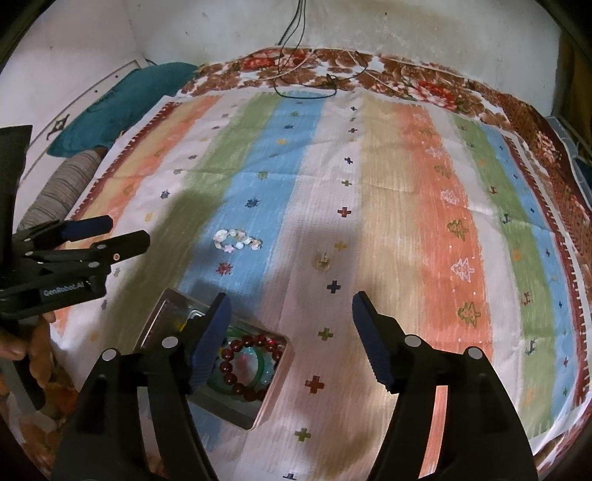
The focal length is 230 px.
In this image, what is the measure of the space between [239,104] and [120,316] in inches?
23.60

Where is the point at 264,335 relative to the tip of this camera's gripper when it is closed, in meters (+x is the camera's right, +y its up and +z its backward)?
(-0.030, -0.050, -0.069)

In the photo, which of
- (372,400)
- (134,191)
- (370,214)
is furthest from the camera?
(134,191)

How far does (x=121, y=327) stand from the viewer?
0.775 ft

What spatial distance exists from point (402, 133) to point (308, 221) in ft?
1.077

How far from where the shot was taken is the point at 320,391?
0.195 meters

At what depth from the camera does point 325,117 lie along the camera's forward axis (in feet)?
1.544

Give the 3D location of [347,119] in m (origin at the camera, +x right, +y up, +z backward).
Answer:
(0.121, 0.282, -0.461)

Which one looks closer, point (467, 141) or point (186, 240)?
point (186, 240)

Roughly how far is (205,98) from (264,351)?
0.783m

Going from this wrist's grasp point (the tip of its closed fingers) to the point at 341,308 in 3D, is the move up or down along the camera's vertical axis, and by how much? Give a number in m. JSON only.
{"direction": "down", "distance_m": 0.039}

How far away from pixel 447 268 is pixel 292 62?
871mm

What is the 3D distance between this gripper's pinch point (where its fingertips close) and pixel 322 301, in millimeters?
132

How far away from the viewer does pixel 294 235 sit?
30.7cm

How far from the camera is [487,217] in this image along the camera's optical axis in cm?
29.8

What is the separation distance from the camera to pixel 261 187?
364 mm

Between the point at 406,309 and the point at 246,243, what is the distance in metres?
0.219

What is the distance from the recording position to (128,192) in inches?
15.67

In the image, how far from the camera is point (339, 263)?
0.911ft

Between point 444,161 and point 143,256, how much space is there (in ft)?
1.910

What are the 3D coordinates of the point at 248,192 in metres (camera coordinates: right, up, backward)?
(-0.077, 0.080, -0.361)

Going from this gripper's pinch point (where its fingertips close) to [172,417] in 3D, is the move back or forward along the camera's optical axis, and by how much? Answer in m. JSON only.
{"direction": "back", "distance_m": 0.088}

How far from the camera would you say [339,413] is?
179 millimetres

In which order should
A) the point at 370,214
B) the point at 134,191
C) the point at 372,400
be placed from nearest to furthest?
the point at 372,400
the point at 370,214
the point at 134,191

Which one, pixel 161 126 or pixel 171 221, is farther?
pixel 161 126

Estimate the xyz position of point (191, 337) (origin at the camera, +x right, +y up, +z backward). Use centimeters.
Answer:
(-4.0, -3.7, -7.6)

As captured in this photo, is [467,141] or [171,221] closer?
[171,221]
